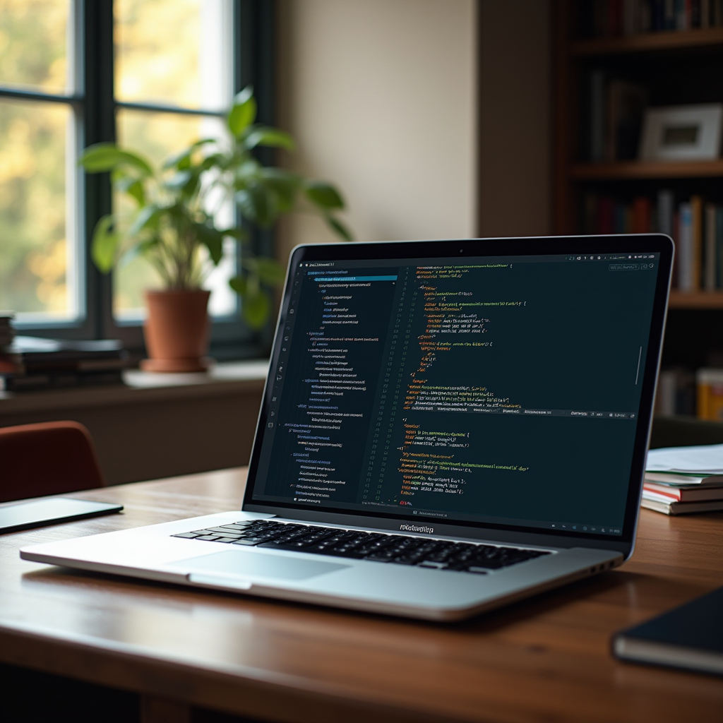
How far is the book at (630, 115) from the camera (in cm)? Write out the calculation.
Opposite edges: (628, 81), (626, 159)
Real size ≈ 26.1 cm
Size in the image = √((628 − 626)² + (159 − 81)²) = 78 px
Focal length ≈ 1060 px
Distance = focal length × real size / size in the image = 1060 × 26.1 / 78 = 354.7 cm
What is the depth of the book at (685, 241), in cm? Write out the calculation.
Opposite edges: (686, 202), (685, 291)
Real size ≈ 27.8 cm
Size in the image = √((686 − 685)² + (291 − 202)²) = 89 px
Distance = focal length × real size / size in the image = 1060 × 27.8 / 89 = 331.1 cm
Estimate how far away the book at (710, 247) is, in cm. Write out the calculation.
Opposite edges: (710, 203), (709, 290)
Real size ≈ 27.3 cm
Size in the image = √((710 − 709)² + (290 − 203)²) = 87 px
Distance = focal length × real size / size in the image = 1060 × 27.3 / 87 = 332.6 cm
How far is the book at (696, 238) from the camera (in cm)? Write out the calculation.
Opposite edges: (696, 195), (696, 292)
Real size ≈ 30.1 cm
Size in the image = 292 − 195 = 97 px
Distance = focal length × real size / size in the image = 1060 × 30.1 / 97 = 328.9 cm
